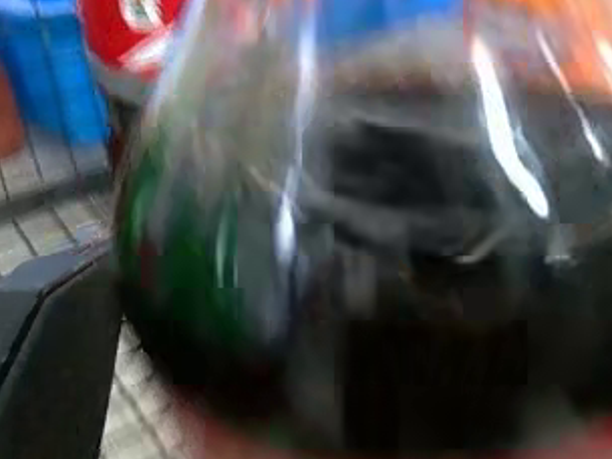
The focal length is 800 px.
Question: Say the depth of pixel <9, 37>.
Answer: 0.301 m

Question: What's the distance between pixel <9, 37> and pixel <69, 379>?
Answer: 0.253 m

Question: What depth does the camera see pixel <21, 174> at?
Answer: 0.302 m

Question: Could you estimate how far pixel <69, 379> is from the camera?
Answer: 0.080 m

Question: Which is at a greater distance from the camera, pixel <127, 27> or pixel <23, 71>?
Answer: Pixel <23, 71>

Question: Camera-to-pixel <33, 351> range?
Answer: 0.073 m

